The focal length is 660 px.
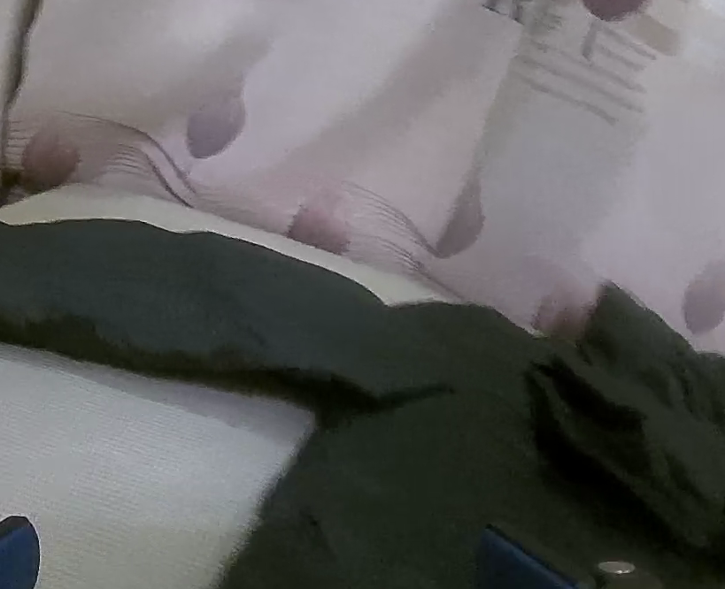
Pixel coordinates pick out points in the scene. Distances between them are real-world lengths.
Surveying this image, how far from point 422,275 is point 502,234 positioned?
0.281 ft

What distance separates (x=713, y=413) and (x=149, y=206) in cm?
53.6

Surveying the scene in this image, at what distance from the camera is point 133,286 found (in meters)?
0.331

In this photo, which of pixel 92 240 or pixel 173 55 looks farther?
pixel 173 55

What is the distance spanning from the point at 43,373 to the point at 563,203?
1.466ft

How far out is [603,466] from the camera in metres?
0.329

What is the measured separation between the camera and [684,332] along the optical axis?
2.031 ft

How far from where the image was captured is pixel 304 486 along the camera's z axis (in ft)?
0.888

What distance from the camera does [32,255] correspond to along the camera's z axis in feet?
1.109

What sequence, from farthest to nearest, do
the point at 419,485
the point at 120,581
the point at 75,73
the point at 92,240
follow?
the point at 75,73 > the point at 92,240 > the point at 419,485 > the point at 120,581

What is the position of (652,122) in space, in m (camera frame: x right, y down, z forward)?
(0.256, -0.154, 0.528)

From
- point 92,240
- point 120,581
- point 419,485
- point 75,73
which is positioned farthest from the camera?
point 75,73

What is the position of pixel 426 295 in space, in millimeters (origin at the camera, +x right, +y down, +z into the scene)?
(58, 1, 603)

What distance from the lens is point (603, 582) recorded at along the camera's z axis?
3.61 inches

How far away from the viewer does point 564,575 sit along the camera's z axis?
10.0cm

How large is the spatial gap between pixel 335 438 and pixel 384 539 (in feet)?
0.224

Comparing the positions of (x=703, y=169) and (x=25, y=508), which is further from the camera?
(x=703, y=169)

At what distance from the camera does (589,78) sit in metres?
0.499

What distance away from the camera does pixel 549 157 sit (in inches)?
21.53

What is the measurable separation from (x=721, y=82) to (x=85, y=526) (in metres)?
0.597

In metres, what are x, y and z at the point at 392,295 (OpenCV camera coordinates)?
(0.027, 0.001, 0.590)

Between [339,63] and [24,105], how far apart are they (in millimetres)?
292
